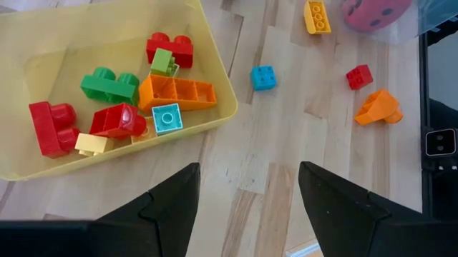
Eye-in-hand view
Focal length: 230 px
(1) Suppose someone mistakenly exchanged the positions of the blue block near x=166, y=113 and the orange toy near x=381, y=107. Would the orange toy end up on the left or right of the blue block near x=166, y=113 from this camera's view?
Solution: Left
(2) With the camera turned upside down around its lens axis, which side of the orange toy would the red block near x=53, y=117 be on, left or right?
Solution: Right
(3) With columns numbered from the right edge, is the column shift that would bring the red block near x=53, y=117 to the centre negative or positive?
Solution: Negative
